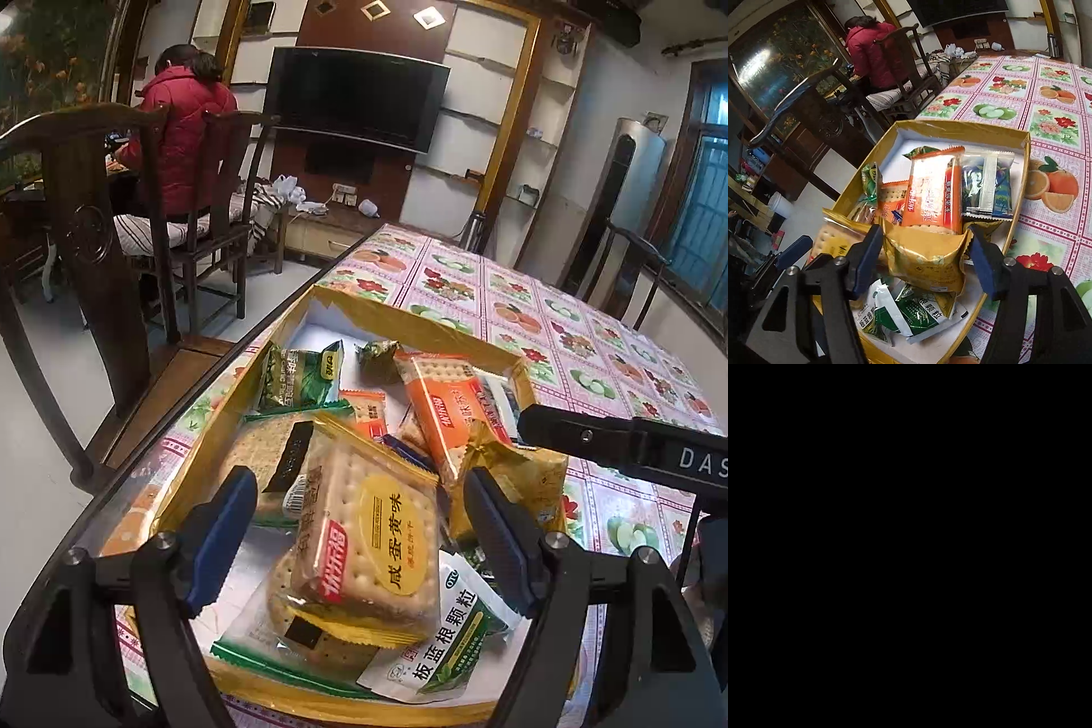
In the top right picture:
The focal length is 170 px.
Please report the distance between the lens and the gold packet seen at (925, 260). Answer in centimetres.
9.6 centimetres
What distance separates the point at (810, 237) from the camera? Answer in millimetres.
1516 millimetres
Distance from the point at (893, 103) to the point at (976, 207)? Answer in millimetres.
1122 millimetres
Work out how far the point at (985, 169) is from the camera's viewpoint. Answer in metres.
0.166 metres
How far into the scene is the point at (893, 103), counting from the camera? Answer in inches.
43.4 inches
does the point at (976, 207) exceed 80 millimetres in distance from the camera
Yes
